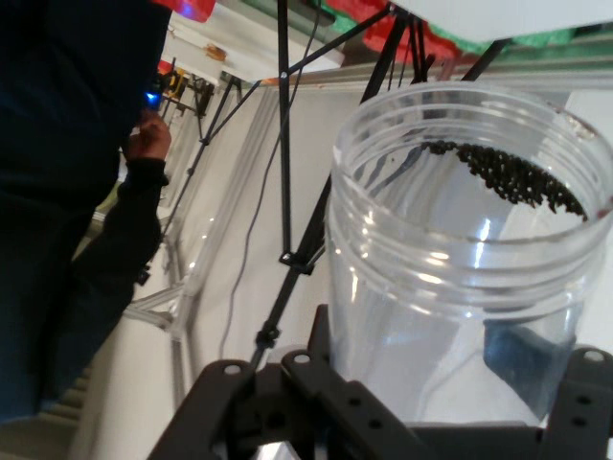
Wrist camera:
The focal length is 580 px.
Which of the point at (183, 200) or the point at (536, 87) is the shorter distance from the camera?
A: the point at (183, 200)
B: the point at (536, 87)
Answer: B
